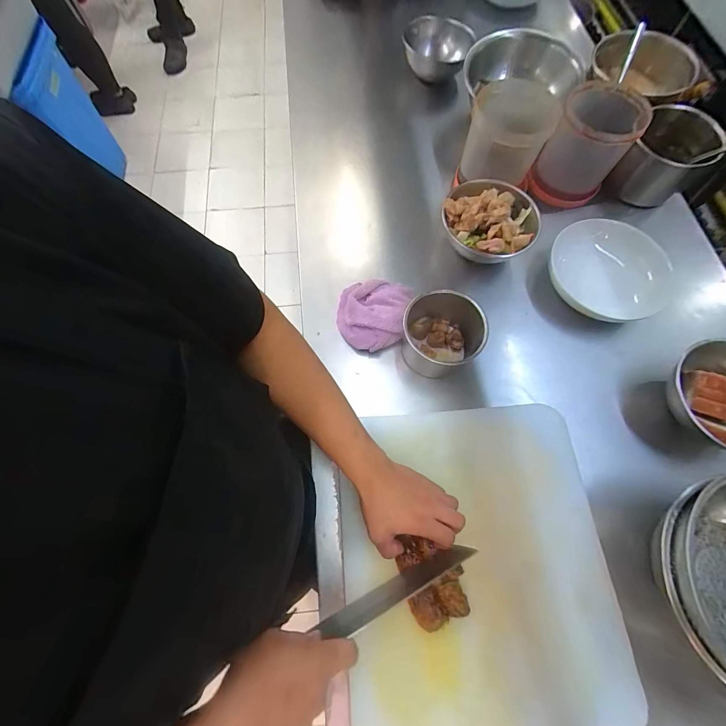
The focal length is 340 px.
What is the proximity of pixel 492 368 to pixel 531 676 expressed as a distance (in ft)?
1.31

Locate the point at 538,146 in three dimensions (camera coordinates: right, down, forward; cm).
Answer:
(29.4, -36.2, 56.1)

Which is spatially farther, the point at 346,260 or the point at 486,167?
the point at 346,260

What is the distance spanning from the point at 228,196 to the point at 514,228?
71.56 inches

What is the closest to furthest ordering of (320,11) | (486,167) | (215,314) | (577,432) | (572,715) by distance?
1. (215,314)
2. (572,715)
3. (577,432)
4. (486,167)
5. (320,11)

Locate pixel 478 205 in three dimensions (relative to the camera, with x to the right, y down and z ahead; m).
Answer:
(0.202, -0.276, 0.587)

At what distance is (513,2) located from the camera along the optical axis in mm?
1010

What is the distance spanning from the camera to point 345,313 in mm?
565

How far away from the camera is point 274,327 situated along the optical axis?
1.181 feet

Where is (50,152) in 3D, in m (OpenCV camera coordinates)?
(-0.165, -0.111, 0.177)

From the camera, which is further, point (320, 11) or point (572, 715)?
point (320, 11)

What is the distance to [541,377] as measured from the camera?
56.3 centimetres

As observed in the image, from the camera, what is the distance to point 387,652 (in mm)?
400

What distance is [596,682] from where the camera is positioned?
384 millimetres

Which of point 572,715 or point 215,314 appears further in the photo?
point 572,715

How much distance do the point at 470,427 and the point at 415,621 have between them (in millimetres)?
259

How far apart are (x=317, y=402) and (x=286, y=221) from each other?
1.61 metres

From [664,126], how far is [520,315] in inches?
19.60

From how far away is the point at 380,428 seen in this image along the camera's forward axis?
0.50 meters

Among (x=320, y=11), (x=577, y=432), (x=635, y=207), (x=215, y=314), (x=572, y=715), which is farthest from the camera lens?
(x=320, y=11)

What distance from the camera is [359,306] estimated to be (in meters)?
0.55

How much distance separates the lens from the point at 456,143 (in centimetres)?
83.1

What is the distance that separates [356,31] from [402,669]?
1485mm
